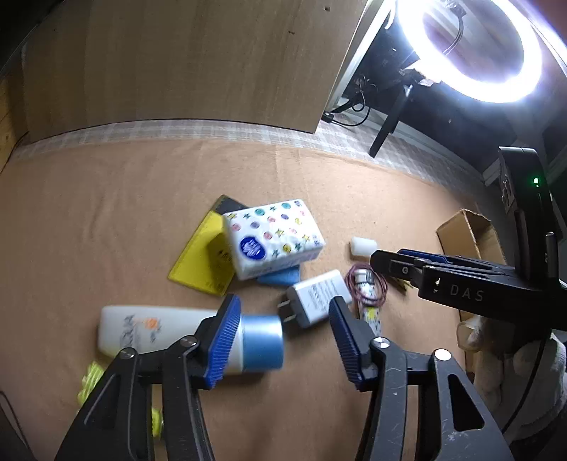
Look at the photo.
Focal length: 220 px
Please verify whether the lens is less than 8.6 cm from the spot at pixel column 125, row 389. Yes.
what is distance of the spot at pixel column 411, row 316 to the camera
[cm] The camera is 21.8 cm from the spot at pixel column 411, row 316.
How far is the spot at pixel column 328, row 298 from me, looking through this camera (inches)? Depth: 6.9 in.
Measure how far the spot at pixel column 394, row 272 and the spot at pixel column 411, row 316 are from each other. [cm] About 10.8 cm.
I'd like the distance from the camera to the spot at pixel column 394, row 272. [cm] Somewhere near 15.9 cm.
